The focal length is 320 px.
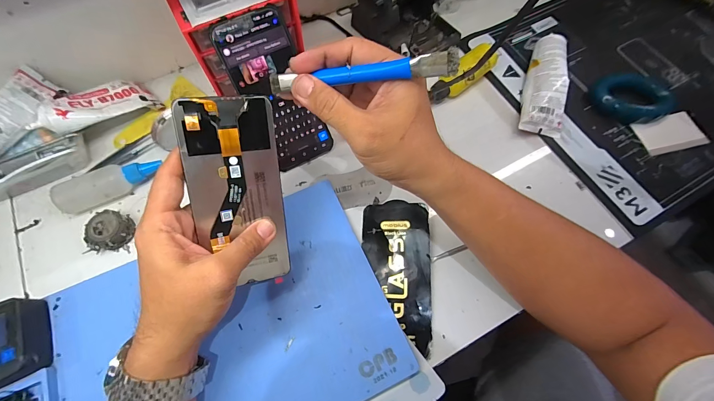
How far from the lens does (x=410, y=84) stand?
22.9 centimetres

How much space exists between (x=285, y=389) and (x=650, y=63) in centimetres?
63.0

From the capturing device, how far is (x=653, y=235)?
1.108 m

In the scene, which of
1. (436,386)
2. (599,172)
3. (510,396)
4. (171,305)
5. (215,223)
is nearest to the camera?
(171,305)

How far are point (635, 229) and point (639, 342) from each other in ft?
0.493

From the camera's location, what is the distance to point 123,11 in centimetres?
37.2

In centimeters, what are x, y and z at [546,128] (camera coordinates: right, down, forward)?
(23.8, -9.1, 40.4)

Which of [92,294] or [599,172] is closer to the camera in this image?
[92,294]

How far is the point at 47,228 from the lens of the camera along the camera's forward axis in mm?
363

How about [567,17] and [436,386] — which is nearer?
[436,386]

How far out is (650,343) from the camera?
0.851ft

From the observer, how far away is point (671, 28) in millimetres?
501

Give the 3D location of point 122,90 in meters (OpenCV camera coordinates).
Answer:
(-0.296, -0.139, 0.405)

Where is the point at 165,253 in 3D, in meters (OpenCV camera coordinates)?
(-0.133, 0.036, 0.223)

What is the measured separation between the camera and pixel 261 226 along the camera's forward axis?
0.271 meters

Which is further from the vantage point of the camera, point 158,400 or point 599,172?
point 599,172

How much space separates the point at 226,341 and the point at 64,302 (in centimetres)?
17.5

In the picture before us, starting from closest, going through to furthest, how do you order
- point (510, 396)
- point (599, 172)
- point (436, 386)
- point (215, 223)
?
point (215, 223), point (436, 386), point (599, 172), point (510, 396)

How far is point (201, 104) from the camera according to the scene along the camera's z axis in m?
0.238

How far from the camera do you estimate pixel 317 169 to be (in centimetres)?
39.4

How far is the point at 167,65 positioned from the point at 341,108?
353mm

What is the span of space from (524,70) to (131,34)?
1.687 ft

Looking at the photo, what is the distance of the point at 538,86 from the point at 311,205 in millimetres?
325
